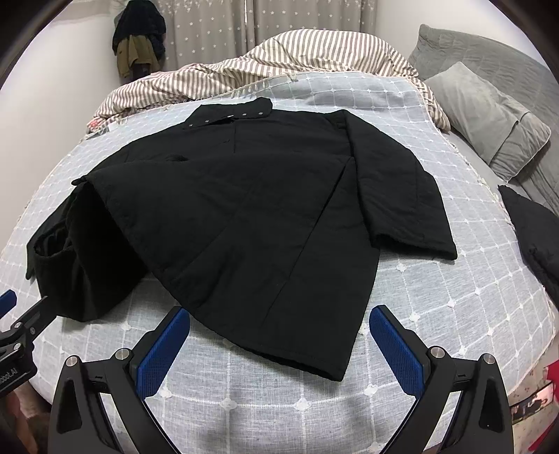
Operator: Compute the depth of the white grid @ column 437, row 314 in camera coordinates. (in inches)
Robot: about 8.3 inches
Operator: What depth does the camera see the spot at column 343, row 265 at? (in inches)
Robot: about 9.6 inches
Operator: In this image, is the spot at column 447, row 122 over 12 inches away from the camera? Yes or no?
Robot: yes
Operator: Where along the depth axis is the striped duvet @ column 280, row 59, counting from the camera? (in inches)
Robot: about 25.1 inches
